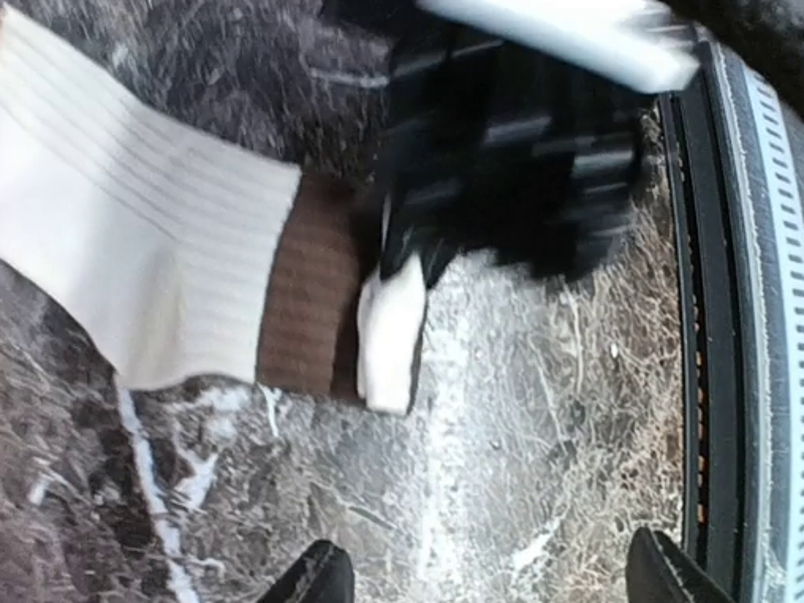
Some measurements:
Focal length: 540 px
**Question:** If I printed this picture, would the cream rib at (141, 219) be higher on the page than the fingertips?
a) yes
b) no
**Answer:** a)

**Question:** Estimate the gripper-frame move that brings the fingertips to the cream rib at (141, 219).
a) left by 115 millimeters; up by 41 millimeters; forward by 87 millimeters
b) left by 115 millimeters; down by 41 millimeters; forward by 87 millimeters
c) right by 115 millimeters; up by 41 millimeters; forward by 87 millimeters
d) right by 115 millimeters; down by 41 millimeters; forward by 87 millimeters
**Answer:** a)

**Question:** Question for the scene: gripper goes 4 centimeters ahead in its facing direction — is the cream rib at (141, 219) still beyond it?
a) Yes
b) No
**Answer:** a)

